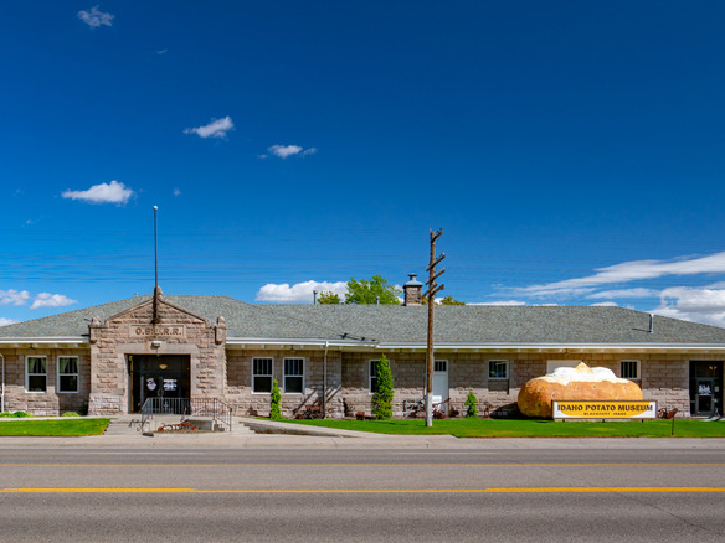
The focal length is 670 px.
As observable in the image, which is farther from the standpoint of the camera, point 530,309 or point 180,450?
point 530,309

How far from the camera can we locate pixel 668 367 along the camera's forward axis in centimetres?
3091

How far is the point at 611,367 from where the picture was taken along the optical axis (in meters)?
30.8

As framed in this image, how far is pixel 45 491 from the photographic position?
34.2 ft

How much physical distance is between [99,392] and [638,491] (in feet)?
69.7

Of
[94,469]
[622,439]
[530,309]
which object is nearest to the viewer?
[94,469]

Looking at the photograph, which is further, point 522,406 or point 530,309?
point 530,309

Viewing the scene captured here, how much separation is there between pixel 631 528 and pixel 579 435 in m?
13.6

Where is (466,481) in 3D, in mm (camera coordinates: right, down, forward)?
(1846, 3768, 12050)

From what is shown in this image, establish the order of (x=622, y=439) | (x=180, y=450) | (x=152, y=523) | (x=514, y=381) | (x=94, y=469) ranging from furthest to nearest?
(x=514, y=381)
(x=622, y=439)
(x=180, y=450)
(x=94, y=469)
(x=152, y=523)

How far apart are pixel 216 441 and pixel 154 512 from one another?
35.4ft

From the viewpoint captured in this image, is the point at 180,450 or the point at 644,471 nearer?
the point at 644,471

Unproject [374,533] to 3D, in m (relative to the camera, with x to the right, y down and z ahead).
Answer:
(0.14, 3.19, 8.13)

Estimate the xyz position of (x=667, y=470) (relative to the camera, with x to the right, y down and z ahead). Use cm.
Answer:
(619, 406, 1392)

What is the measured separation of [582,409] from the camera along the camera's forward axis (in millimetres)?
27600

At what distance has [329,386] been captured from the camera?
28.4 m

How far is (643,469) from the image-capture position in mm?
14064

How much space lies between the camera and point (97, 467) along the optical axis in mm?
13182

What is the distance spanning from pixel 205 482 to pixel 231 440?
8.35 metres

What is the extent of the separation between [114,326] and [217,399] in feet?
17.0

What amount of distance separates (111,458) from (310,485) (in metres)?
6.14

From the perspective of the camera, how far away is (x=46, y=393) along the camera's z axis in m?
27.2

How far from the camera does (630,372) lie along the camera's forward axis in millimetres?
31040
